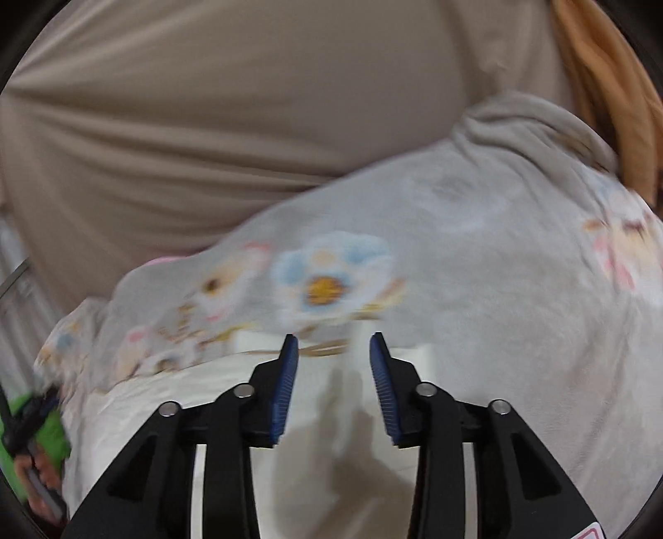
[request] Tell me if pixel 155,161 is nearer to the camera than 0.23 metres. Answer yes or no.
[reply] no
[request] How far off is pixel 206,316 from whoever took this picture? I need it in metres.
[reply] 0.430 metres
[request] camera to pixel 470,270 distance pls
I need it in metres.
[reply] 0.284 metres
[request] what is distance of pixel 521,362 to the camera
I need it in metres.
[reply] 0.193 metres
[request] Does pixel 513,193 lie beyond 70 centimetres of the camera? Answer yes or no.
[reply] no
